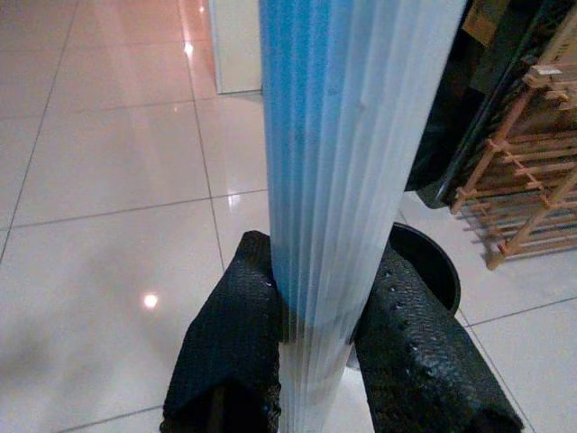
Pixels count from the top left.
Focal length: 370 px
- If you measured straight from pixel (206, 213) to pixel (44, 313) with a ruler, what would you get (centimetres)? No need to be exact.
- approximately 44 cm
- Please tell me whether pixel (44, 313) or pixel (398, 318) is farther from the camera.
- pixel (44, 313)
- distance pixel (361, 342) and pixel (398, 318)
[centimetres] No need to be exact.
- approximately 2 cm
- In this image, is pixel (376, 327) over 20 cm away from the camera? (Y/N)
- N
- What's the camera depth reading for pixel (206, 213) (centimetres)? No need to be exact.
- approximately 100 cm
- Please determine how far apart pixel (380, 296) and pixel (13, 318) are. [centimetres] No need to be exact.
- approximately 100 cm
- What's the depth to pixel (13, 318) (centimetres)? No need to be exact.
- approximately 82 cm
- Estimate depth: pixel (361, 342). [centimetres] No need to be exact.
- approximately 8 cm
